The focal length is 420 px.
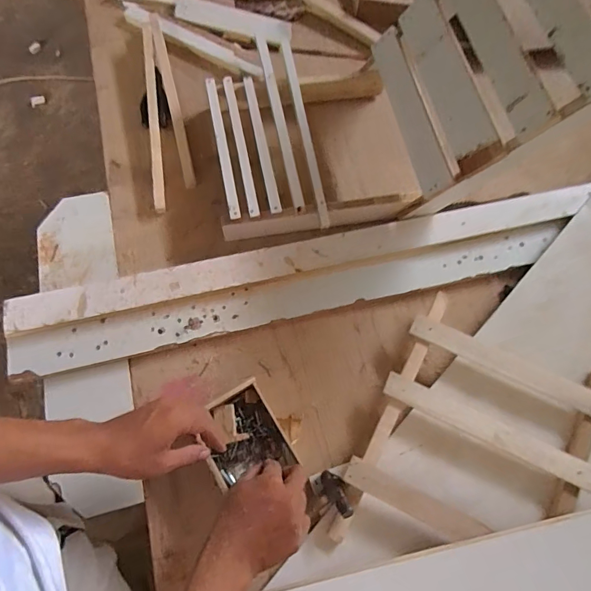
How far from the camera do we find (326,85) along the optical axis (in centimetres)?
78.2

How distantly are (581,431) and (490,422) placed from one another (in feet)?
0.391

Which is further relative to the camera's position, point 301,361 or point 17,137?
point 17,137

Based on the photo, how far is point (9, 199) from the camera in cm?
150.7

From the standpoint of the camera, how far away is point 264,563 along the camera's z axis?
448mm

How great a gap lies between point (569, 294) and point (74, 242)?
803mm

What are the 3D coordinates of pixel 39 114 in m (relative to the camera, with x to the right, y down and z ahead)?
(-1.021, -0.723, 1.634)

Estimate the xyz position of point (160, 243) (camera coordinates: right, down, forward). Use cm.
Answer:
(-22.2, -8.6, 68.4)

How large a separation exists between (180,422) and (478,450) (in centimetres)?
39.8

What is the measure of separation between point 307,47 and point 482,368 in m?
0.699

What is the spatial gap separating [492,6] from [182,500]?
0.909m

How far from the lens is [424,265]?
26.96 inches

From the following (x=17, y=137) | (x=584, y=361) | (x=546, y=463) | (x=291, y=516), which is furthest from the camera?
(x=17, y=137)

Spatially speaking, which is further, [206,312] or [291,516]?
[206,312]

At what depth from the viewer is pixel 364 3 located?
855 mm

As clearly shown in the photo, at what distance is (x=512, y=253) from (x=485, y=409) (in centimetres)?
27.8

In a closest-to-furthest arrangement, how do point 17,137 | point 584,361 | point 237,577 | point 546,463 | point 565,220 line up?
point 237,577 → point 546,463 → point 584,361 → point 565,220 → point 17,137

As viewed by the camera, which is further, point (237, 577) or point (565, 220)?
point (565, 220)

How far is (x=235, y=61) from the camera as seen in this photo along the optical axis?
0.817 meters

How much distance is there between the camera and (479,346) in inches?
24.95

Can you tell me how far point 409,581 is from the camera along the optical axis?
0.512 metres

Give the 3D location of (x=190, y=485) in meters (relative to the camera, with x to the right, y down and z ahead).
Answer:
(-0.142, 0.255, 0.572)

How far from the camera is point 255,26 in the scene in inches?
32.86
